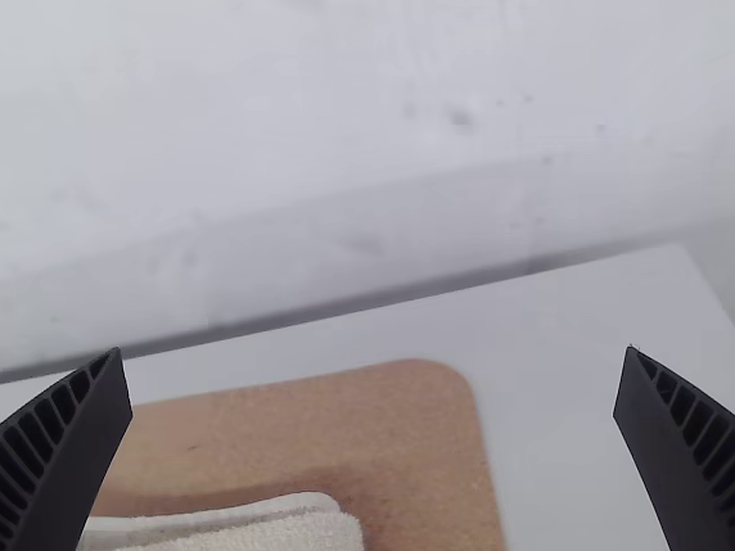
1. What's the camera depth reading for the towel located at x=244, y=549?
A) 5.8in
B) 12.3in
B
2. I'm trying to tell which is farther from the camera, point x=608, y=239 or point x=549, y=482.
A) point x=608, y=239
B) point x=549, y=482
A
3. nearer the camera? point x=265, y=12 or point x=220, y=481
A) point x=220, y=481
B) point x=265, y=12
A
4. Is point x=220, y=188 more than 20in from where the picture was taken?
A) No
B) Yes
B
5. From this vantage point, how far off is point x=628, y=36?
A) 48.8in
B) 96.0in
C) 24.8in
C
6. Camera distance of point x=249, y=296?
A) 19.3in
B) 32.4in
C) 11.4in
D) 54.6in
B
